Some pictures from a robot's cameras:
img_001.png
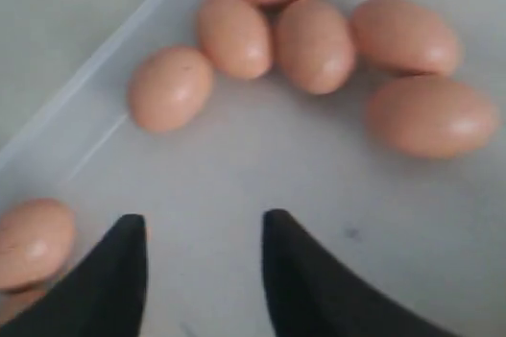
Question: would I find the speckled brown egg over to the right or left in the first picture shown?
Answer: left

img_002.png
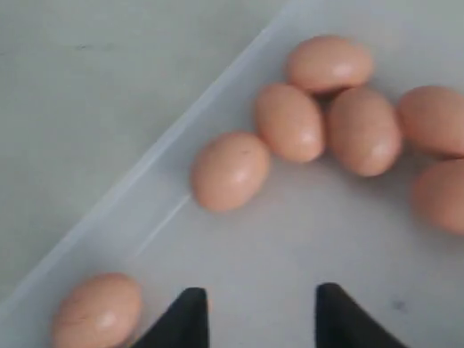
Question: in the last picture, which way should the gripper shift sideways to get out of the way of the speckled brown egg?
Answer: right

